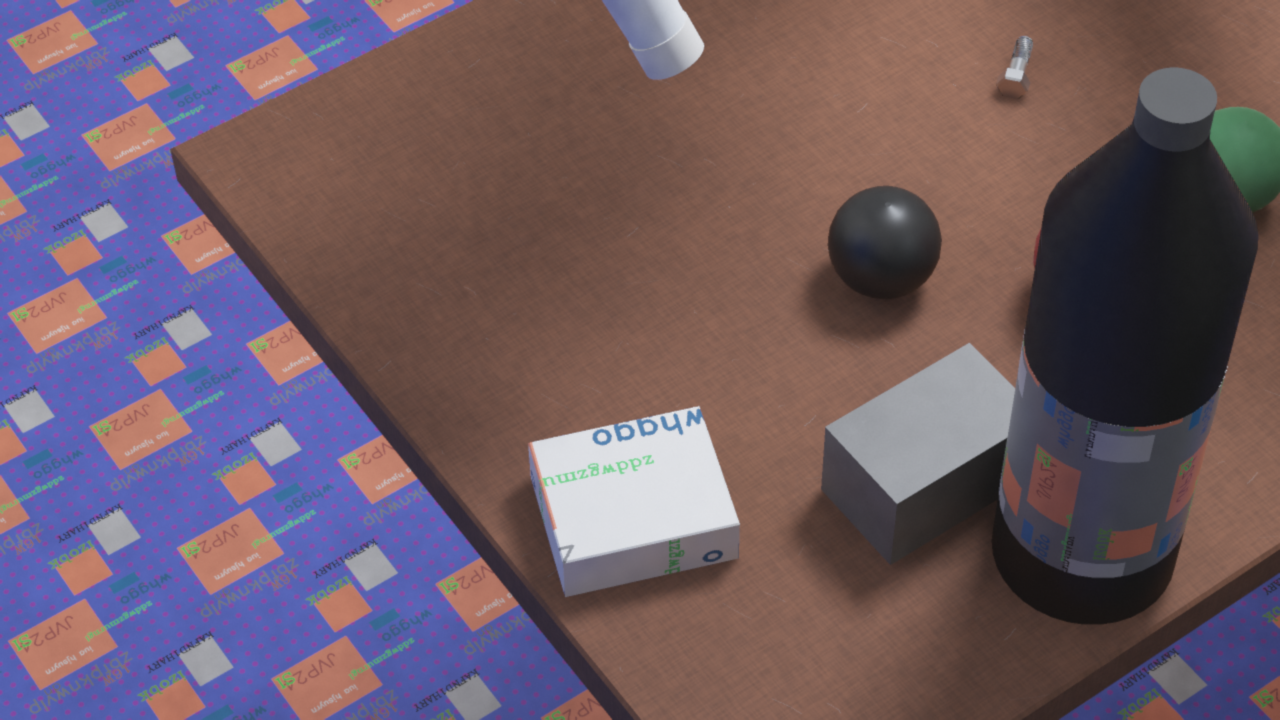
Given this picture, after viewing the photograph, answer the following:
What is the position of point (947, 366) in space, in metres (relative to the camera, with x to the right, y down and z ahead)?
(0.148, 0.003, 1.272)

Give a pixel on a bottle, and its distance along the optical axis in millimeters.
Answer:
(1123, 360), 1084 millimeters

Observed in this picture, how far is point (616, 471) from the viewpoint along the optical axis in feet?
4.139

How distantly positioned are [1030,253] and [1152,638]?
0.236 m

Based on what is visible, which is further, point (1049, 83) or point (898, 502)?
point (1049, 83)

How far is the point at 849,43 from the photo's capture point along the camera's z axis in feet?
4.856

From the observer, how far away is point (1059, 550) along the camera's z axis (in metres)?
1.200

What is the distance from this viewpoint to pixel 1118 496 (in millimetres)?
1158

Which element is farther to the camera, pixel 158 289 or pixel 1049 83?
pixel 158 289

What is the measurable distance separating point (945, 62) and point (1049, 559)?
0.366m

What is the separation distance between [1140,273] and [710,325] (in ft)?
1.132

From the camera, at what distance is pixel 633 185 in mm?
1416

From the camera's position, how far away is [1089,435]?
1129mm

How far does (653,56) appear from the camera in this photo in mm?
1200

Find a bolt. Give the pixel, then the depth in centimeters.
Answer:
[1016, 70], 144.3 centimeters

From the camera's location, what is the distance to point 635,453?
1268mm

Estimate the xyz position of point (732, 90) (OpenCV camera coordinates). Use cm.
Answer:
(5.1, -14.9, 145.9)

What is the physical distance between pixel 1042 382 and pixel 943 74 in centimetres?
37.4

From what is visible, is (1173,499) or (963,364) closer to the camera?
(1173,499)
